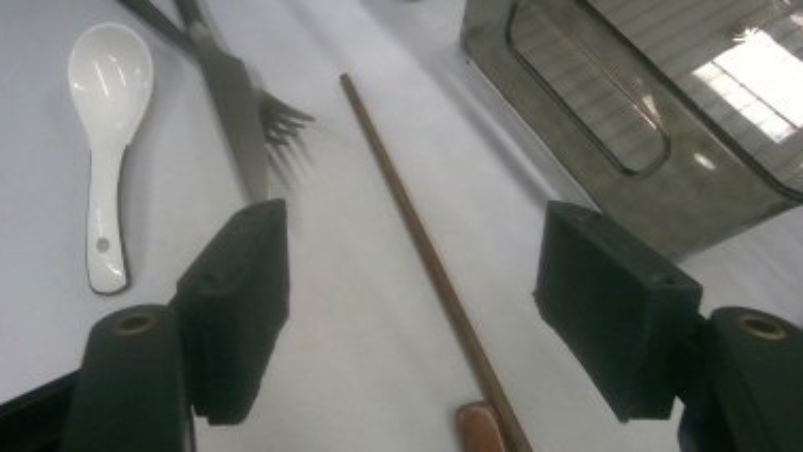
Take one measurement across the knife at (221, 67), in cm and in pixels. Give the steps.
Real size ≈ 2.1 cm
Edges: (202, 75), (240, 61)
Apparent size = sqrt((240 - 202)^2 + (75 - 61)^2) = 40 px
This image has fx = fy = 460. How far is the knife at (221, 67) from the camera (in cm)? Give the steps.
Depth = focal length * real size / apparent size = 460 * 2.1 / 40 = 24.1 cm
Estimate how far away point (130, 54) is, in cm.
23.1
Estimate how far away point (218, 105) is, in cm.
22.6
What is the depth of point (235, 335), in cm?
6.9
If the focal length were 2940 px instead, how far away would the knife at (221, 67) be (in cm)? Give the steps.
Depth = focal length * real size / apparent size = 2940 * 2.1 / 40 = 154.3 cm
